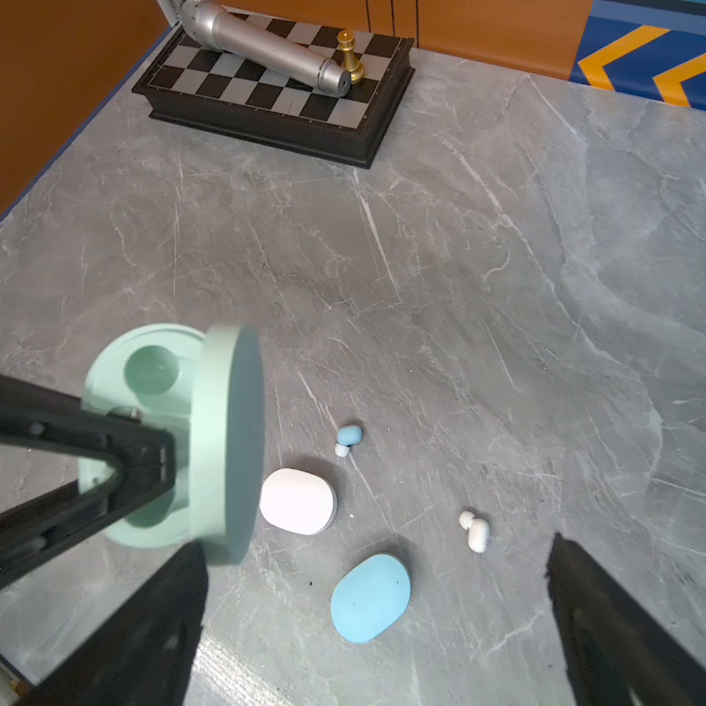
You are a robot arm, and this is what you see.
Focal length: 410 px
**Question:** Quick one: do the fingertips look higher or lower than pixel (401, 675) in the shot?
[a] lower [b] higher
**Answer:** b

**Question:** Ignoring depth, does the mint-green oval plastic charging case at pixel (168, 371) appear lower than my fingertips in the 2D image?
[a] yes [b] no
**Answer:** b

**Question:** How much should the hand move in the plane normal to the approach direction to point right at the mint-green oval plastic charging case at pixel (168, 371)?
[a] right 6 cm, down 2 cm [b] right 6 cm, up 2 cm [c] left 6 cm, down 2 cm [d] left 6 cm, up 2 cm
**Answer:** d

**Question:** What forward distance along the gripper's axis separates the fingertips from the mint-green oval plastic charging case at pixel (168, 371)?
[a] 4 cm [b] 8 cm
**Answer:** a

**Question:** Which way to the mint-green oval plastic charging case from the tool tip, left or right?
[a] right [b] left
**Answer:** b

